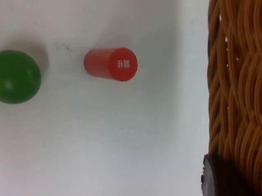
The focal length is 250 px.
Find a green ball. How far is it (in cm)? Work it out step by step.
Position in the image: (18, 76)
Edges: (20, 51), (20, 103)
Apparent size = 103 - 51 = 52 px
True size ≈ 4.3 cm
Distance from the camera = focal length · true size / apparent size = 250 · 4.3 / 52 = 20.7 cm
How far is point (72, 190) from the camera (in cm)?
27.5
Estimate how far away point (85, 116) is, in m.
0.272
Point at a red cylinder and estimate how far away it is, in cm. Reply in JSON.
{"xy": [110, 64], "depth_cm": 21.5}
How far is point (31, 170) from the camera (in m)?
0.251
